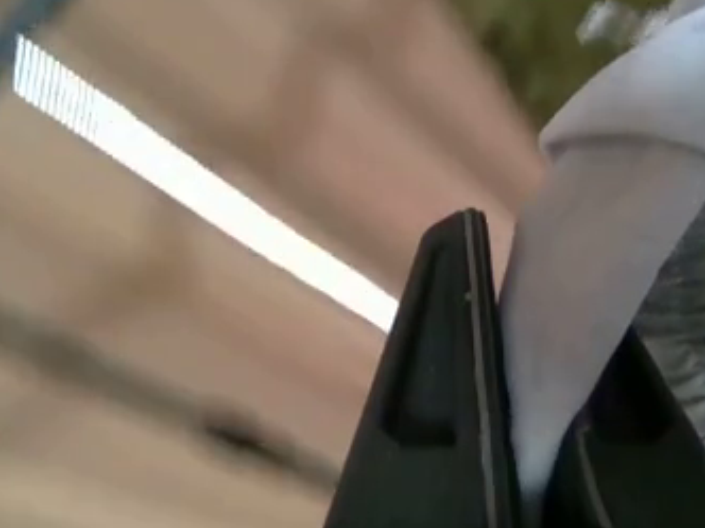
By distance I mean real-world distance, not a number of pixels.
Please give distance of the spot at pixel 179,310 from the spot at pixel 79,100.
Estimated: 0.247 meters.
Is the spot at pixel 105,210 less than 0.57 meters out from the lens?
No
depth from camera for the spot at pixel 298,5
It's about 0.672 meters away.
